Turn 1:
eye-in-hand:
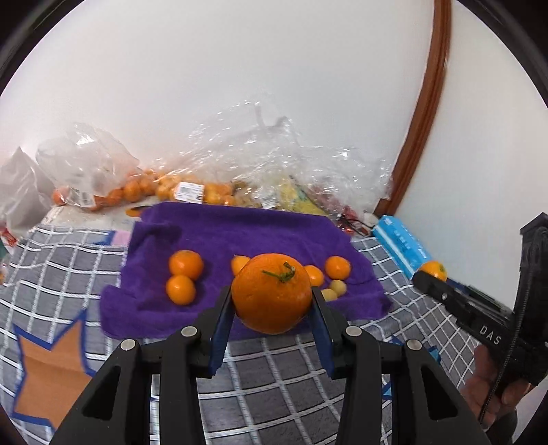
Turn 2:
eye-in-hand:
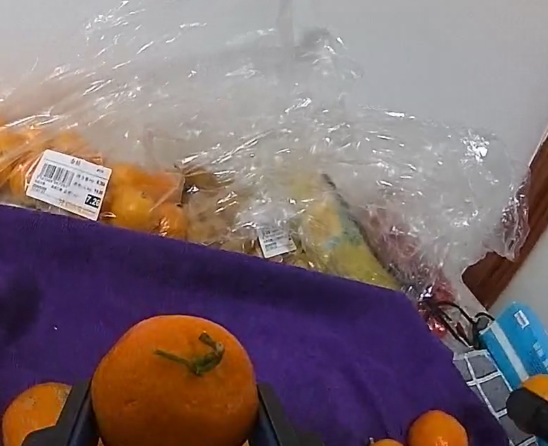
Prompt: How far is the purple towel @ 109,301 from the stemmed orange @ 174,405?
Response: roughly 15.6 centimetres

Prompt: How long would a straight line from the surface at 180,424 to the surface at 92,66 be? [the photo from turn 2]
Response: roughly 26.4 centimetres

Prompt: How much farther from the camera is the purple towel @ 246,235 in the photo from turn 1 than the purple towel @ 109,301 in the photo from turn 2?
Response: 12.8 centimetres

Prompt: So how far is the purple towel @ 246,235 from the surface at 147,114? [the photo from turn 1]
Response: roughly 33.3 centimetres

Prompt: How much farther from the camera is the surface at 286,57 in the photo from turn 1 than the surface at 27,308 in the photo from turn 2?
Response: 15.3 centimetres

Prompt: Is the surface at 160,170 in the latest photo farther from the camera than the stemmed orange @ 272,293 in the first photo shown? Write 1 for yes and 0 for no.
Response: 1

